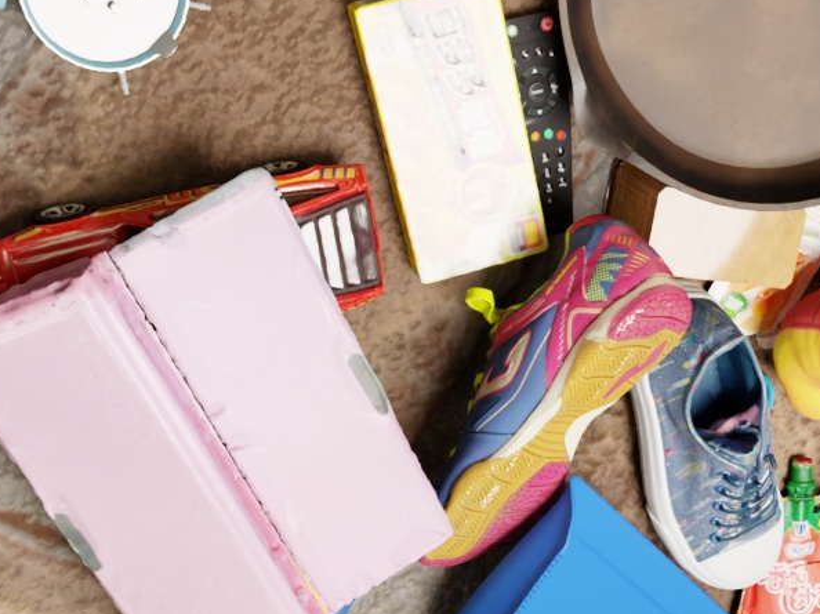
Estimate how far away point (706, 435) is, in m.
0.744
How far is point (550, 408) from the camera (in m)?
0.679
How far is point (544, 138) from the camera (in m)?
0.703
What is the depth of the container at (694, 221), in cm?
73.5
